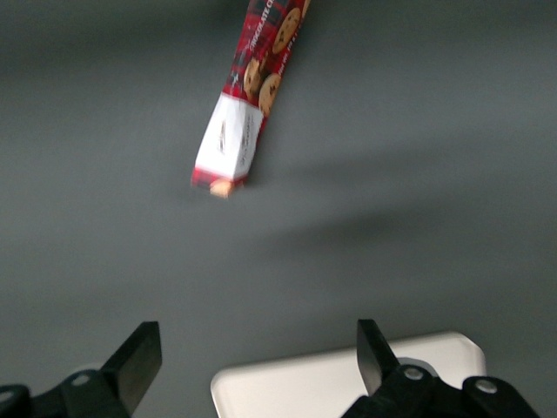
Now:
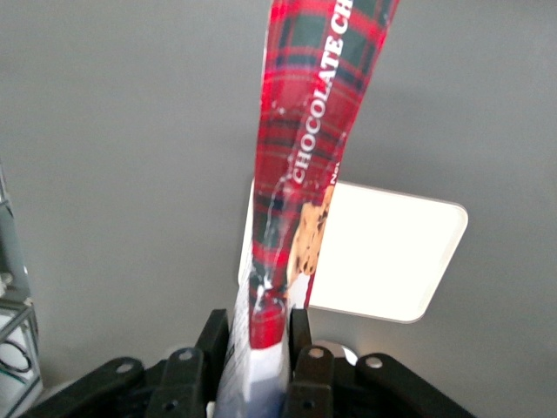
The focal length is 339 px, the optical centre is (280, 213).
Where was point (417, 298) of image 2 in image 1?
out of view
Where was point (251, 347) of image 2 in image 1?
moved
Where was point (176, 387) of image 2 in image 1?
on the gripper
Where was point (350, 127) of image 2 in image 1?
moved
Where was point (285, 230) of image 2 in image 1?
moved
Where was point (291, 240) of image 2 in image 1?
moved
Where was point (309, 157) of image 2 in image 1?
moved
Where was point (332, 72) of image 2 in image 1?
moved
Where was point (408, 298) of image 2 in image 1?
out of view
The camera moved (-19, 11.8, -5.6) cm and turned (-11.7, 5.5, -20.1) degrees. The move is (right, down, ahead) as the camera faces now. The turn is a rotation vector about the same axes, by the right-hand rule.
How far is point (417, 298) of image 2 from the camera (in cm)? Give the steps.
Same point in image 1: out of view, so can't triangulate
Depth ≈ 60.3 cm
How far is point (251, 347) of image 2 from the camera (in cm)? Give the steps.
Same point in image 1: it moved, so can't triangulate
Depth ≈ 11.1 cm
